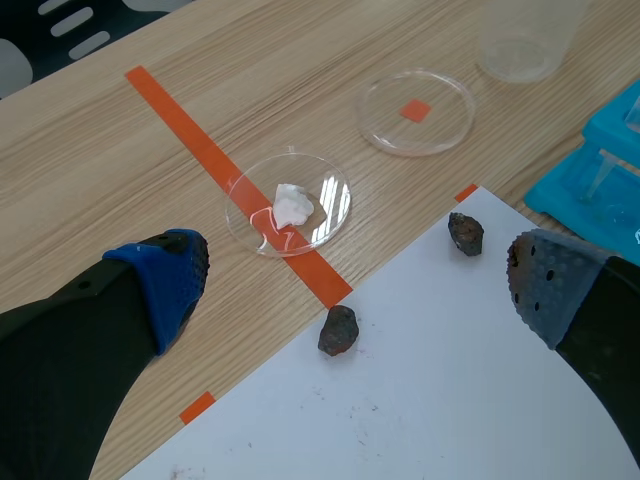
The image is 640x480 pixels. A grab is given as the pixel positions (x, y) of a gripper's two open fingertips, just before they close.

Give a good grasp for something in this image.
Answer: [[414, 238], [512, 244]]

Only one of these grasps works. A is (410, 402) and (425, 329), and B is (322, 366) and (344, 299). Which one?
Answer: B

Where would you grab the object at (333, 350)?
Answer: [[308, 323], [375, 344]]

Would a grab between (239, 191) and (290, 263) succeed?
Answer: No

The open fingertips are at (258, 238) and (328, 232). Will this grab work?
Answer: No

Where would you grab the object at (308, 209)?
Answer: [[261, 211], [328, 207]]

